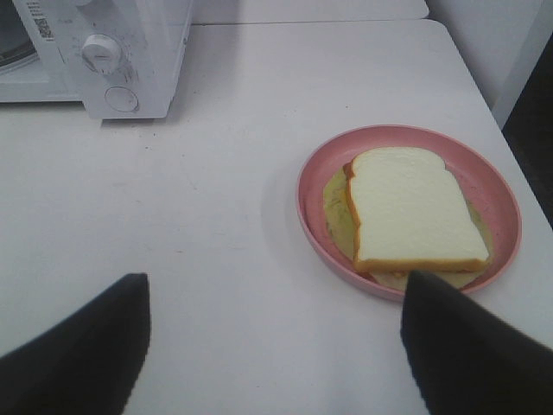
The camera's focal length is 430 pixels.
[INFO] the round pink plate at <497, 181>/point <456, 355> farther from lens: The round pink plate at <497, 181>
